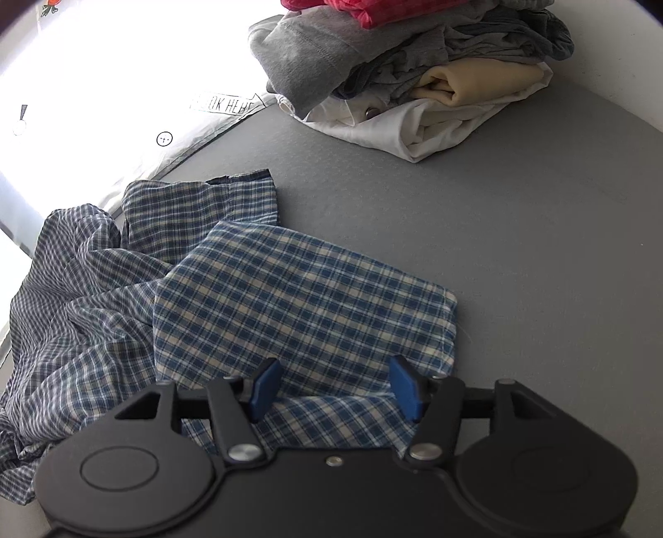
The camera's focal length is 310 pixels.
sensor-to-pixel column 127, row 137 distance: 15.2 inches
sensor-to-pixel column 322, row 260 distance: 7.0 inches
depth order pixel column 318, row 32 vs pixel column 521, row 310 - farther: Pixel column 318, row 32
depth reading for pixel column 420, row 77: 9.0 inches
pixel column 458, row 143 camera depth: 10.2 inches
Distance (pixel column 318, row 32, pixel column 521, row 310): 10.2 inches
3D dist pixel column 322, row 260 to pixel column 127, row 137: 18.6 inches
